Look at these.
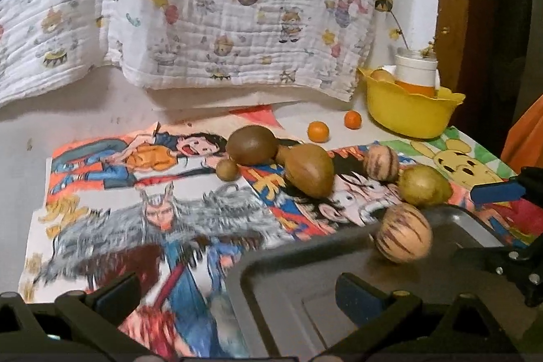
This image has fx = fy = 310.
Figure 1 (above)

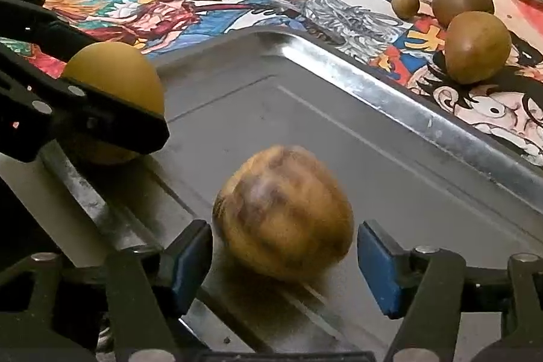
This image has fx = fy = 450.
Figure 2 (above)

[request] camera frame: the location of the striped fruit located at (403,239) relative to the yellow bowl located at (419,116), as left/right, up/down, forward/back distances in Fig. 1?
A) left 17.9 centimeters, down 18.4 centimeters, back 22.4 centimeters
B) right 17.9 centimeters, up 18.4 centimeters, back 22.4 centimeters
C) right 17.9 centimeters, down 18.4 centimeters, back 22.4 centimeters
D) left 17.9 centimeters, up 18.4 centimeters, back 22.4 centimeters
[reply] A) left 17.9 centimeters, down 18.4 centimeters, back 22.4 centimeters
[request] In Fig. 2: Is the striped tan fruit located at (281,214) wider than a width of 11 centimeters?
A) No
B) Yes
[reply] A) No
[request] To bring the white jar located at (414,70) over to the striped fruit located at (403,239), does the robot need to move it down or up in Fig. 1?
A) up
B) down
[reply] B) down
